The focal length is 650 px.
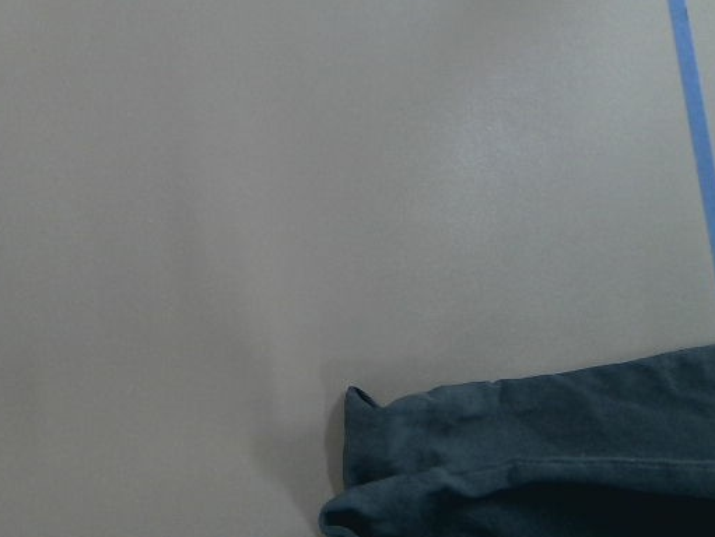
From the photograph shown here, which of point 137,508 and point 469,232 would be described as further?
point 469,232

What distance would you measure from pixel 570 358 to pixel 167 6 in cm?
23.1

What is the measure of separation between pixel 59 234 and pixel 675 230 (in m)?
0.268

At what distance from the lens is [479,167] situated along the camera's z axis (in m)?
0.292

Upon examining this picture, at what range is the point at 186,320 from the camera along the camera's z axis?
25.4cm

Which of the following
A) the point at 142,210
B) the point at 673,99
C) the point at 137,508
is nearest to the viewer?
the point at 137,508

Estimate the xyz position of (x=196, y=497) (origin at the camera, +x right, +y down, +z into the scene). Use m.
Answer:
(-0.061, 0.086, 0.241)

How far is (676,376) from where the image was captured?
28.2 centimetres

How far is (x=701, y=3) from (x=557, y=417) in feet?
0.740

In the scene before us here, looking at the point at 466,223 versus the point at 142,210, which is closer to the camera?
the point at 142,210

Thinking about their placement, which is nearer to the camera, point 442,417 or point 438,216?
point 442,417

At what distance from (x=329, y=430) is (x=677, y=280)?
0.172 metres

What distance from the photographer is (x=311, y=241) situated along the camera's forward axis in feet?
0.887

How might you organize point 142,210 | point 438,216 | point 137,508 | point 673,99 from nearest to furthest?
point 137,508
point 142,210
point 438,216
point 673,99

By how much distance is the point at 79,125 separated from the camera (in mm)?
265

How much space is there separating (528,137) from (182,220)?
0.518 ft

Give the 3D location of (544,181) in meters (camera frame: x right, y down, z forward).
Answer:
(0.084, -0.039, 0.297)

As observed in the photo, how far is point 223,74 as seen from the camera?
28.1 centimetres

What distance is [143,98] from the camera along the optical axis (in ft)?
0.893

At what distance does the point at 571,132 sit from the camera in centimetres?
30.5

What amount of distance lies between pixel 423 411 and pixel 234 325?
0.082 m

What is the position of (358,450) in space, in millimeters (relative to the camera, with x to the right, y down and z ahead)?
(1, 70, 247)

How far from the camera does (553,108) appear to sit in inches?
12.06
